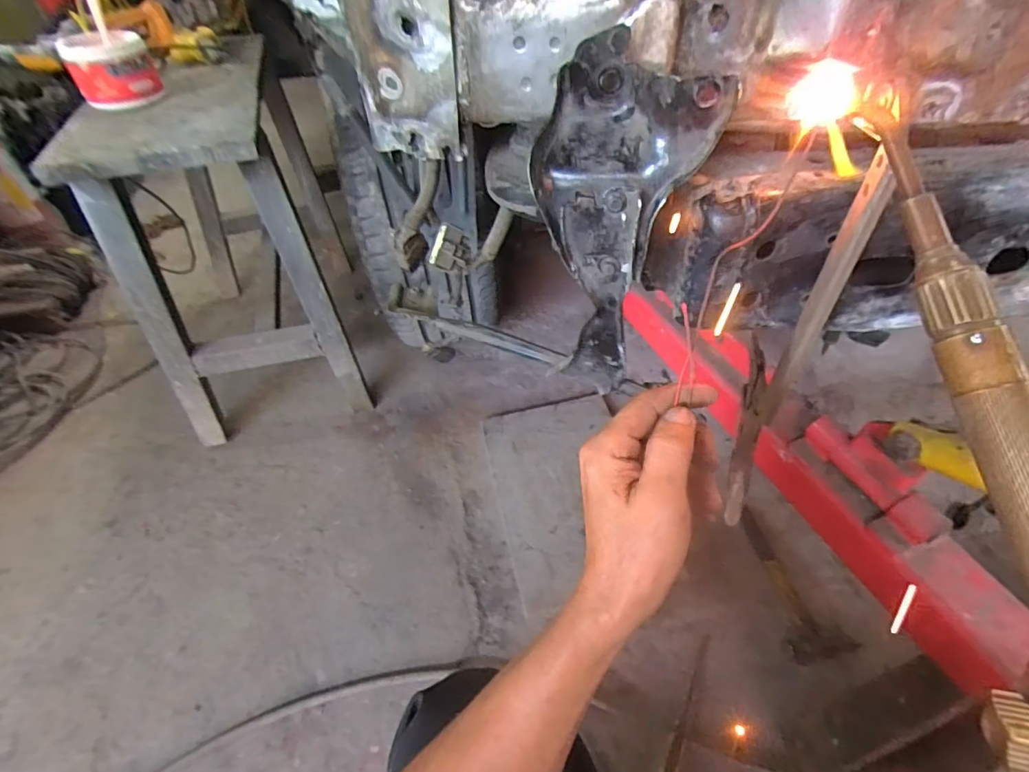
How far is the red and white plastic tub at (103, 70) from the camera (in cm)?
76.9
